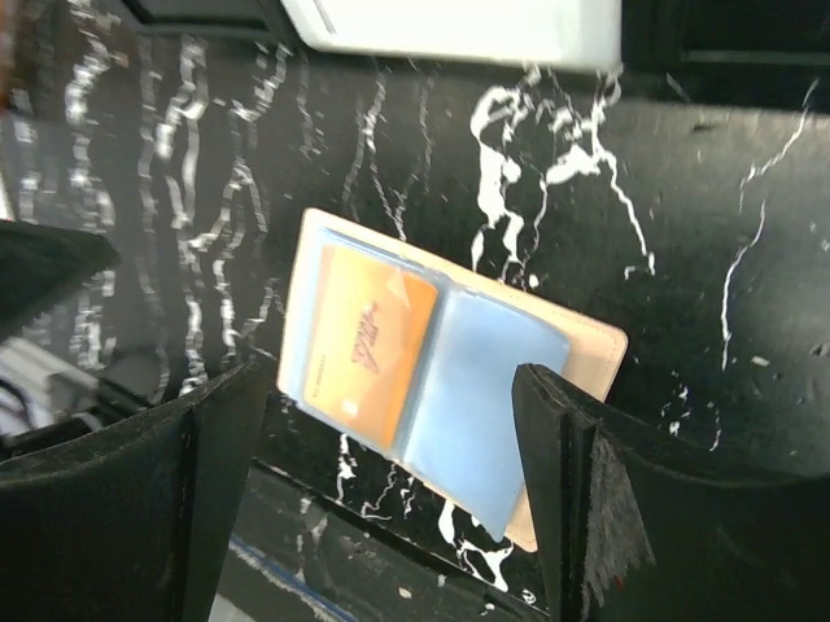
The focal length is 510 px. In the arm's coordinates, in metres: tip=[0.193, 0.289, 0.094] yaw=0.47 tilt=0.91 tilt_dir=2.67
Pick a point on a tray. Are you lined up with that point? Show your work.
Tray: pixel (454, 29)
Where the gripper would land, going straight down: (493, 332)
Gap right in the picture ≈ -0.002 m
Gap up in the picture ≈ 0.103 m
Picture right, in the arm's axes = (cos(yaw), sin(yaw)) = (cos(0.47), sin(0.47)) = (0.892, 0.453)
Picture up, in the arm's axes = (-sin(yaw), cos(yaw)) = (-0.453, 0.892)
Move = gap right · picture right + gap up · picture up = -0.002 · (0.892, 0.453) + 0.103 · (-0.453, 0.892) = (-0.048, 0.091) m
Target = tip + move = (0.193, 0.289) + (-0.048, 0.091) = (0.145, 0.380) m
Length of the move = √((-0.048)² + 0.091²) = 0.103 m
Lined up (within 0.02 m)? 0.103 ≥ 0.02, so no
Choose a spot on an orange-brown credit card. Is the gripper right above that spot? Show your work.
Orange-brown credit card: pixel (370, 340)
Where the gripper would land, going straight down: (493, 332)
Gap right in the picture ≈ -0.060 m
Gap up in the picture ≈ -0.011 m
Picture right, in the arm's axes = (cos(yaw), sin(yaw)) = (cos(0.47), sin(0.47)) = (0.892, 0.453)
Picture up, in the arm's axes = (-sin(yaw), cos(yaw)) = (-0.453, 0.892)
Move = gap right · picture right + gap up · picture up = -0.060 · (0.892, 0.453) + (-0.011) · (-0.453, 0.892) = (-0.049, -0.037) m
Target = tip + move = (0.193, 0.289) + (-0.049, -0.037) = (0.144, 0.252) m
Length of the move = √((-0.049)² + (-0.037)²) = 0.061 m
Lined up (within 0.02 m)? 0.061 ≥ 0.02, so no
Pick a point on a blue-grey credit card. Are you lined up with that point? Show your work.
Blue-grey credit card: pixel (480, 404)
Where the gripper would land, going straight down: (493, 332)
Gap right in the picture ≈ -0.005 m
Gap up in the picture ≈ -0.031 m
Picture right, in the arm's axes = (cos(yaw), sin(yaw)) = (cos(0.47), sin(0.47)) = (0.892, 0.453)
Picture up, in the arm's axes = (-sin(yaw), cos(yaw)) = (-0.453, 0.892)
Move = gap right · picture right + gap up · picture up = -0.005 · (0.892, 0.453) + (-0.031) · (-0.453, 0.892) = (0.010, -0.030) m
Target = tip + move = (0.193, 0.289) + (0.010, -0.030) = (0.203, 0.259) m
Length of the move = √(0.010² + (-0.030)²) = 0.032 m
Lined up (within 0.02 m)? 0.032 ≥ 0.02, so no
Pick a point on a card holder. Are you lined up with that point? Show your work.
Card holder: pixel (589, 364)
Where the gripper would land, going straight down: (493, 332)
Gap right in the picture ≈ 0.037 m
Gap up in the picture ≈ -0.009 m
Picture right, in the arm's axes = (cos(yaw), sin(yaw)) = (cos(0.47), sin(0.47)) = (0.892, 0.453)
Picture up, in the arm's axes = (-sin(yaw), cos(yaw)) = (-0.453, 0.892)
Move = gap right · picture right + gap up · picture up = 0.037 · (0.892, 0.453) + (-0.009) · (-0.453, 0.892) = (0.037, 0.009) m
Target = tip + move = (0.193, 0.289) + (0.037, 0.009) = (0.230, 0.298) m
Length of the move = √(0.037² + 0.009²) = 0.038 m
Lined up (within 0.02 m)? 0.038 ≥ 0.02, so no
